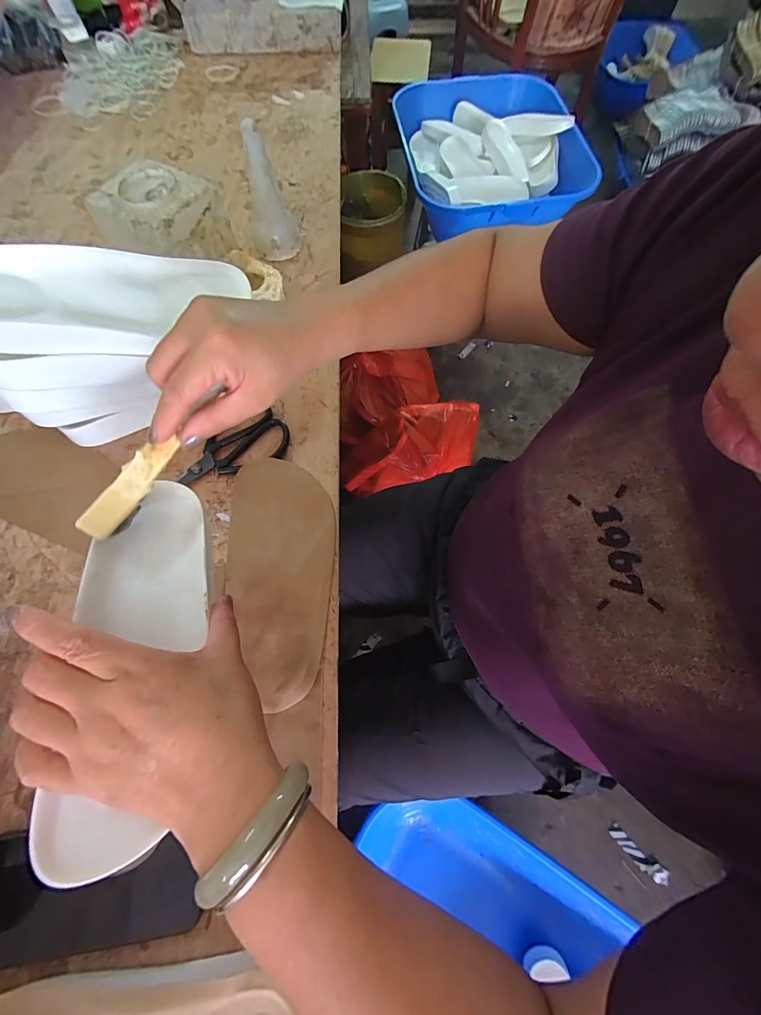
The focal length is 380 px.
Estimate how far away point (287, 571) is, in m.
0.378
